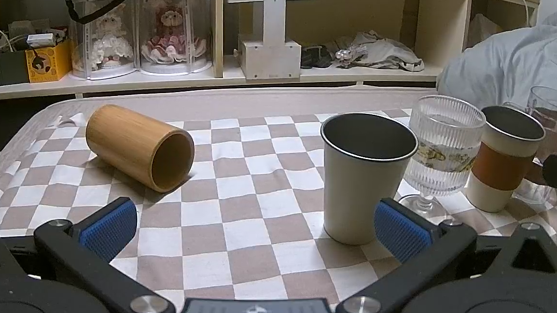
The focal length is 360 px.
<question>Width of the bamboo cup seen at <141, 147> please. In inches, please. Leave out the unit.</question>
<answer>2.7</answer>
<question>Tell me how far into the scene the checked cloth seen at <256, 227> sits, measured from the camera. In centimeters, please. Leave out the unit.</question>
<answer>33.5</answer>
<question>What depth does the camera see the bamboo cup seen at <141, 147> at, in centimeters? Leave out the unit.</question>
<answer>35.6</answer>
